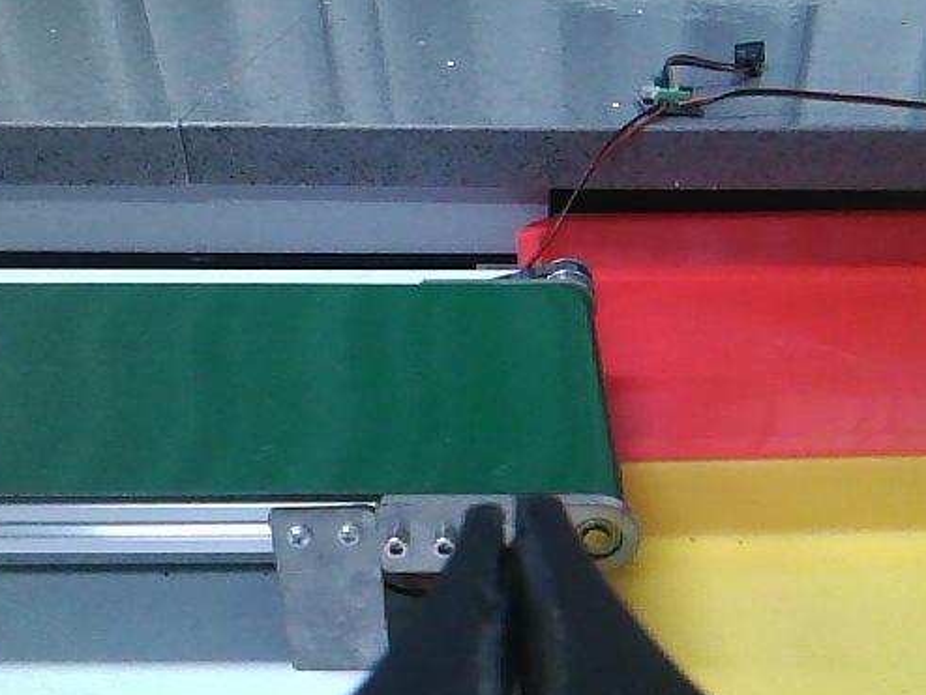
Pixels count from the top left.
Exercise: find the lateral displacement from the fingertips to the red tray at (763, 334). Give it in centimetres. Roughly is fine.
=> 14 centimeters to the right
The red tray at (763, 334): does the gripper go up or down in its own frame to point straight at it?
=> Down
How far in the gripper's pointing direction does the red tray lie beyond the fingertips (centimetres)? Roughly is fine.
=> 38 centimeters
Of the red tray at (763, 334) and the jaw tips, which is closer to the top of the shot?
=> The red tray at (763, 334)
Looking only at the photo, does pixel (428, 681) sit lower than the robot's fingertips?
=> Yes
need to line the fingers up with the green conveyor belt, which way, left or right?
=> Left
